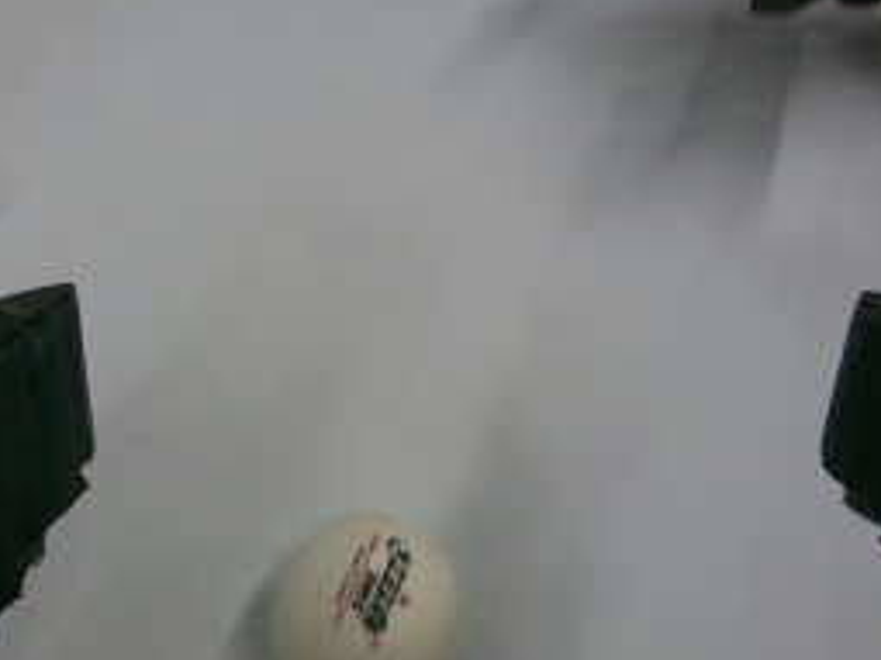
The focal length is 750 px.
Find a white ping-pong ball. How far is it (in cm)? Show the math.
Pixel: (367, 623)
Endpoints: (274, 608), (461, 608)
Apparent size = 461 − 274 = 187 px
Physical size ≈ 3.6 cm
Depth = focal length × physical size / apparent size = 750 × 3.6 / 187 = 14.4 cm
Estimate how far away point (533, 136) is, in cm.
28.2
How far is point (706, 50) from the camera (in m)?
0.32
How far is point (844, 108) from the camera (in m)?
0.30
